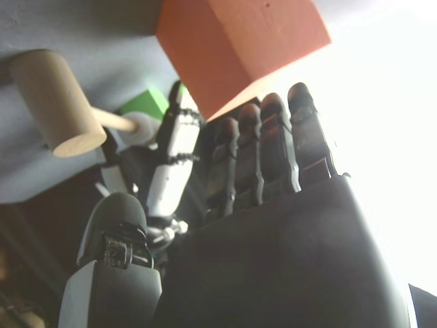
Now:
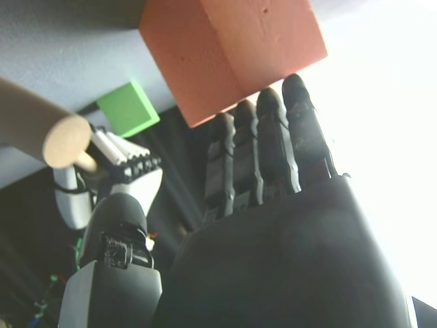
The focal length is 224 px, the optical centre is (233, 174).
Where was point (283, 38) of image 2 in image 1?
[284, 27]
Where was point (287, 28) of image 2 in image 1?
[288, 18]
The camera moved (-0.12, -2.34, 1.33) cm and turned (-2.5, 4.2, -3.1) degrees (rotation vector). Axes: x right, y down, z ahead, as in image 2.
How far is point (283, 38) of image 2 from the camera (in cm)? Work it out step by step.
In image 1: (284, 27)
Lens distortion: small
Corrected for the turn = (284, 27) rotated by (2.5, -4.2, 3.1) degrees = (276, 18)
Shift in y = 18 - 38 = -20 px
Pixels from centre = 18 - 174 = -156 px
Depth = (focal length * move down - pixels from centre * move ahead) / shift = (224 * (-2.34) - (-156) * 1.33) / (-20) = (-524.16 - (-207.48)) / (-20) = -316.68 / (-20) = 15.8 cm
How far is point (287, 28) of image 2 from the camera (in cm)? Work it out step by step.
In image 1: (288, 18)
Lens distortion: small
Corrected for the turn = (288, 18) rotated by (2.5, -4.2, 3.1) degrees = (281, 9)
Shift in y = 9 - 28 = -19 px
Pixels from centre = 9 - 174 = -165 px
Depth = (focal length * move down - pixels from centre * move ahead) / shift = (224 * (-2.34) - (-165) * 1.33) / (-19) = (-524.16 - (-219.45)) / (-19) = -304.71 / (-19) = 16.0 cm
